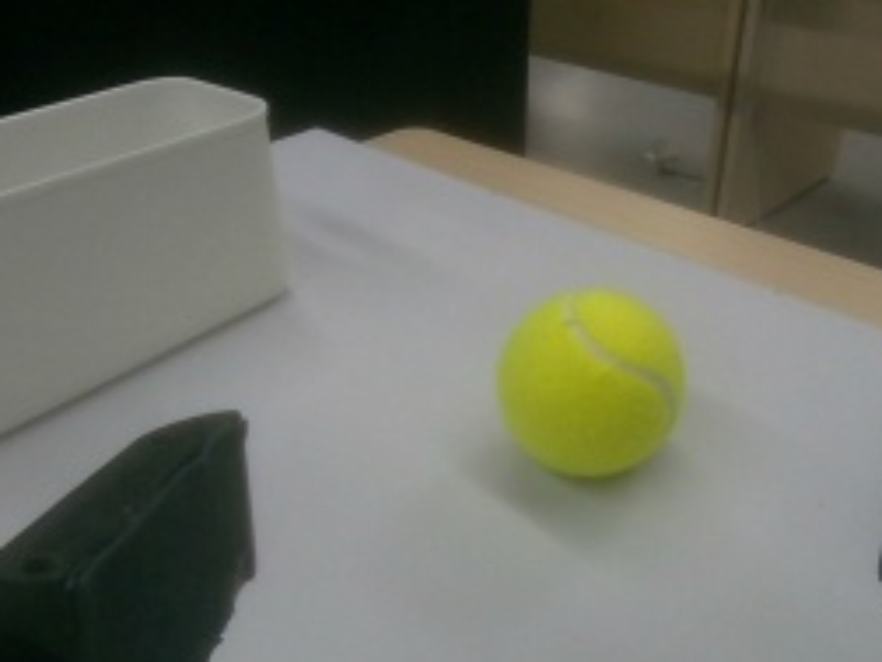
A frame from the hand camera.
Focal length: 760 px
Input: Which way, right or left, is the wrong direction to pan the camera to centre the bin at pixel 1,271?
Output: Right.
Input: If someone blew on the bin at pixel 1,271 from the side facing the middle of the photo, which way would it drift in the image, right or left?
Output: Left.
